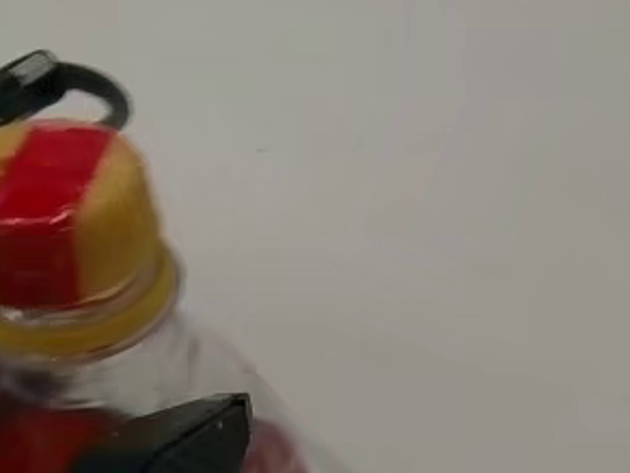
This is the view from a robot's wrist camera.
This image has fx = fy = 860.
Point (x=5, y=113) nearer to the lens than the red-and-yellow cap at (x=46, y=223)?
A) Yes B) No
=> B)
